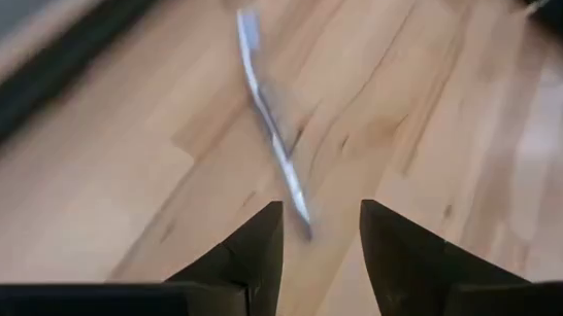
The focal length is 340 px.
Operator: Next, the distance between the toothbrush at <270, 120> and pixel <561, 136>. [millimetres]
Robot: 356
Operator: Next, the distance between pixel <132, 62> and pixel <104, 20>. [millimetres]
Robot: 31
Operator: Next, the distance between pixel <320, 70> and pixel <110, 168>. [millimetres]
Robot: 180
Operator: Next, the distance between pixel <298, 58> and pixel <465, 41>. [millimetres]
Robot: 209
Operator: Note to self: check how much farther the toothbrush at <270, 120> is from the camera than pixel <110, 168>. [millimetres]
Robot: 43
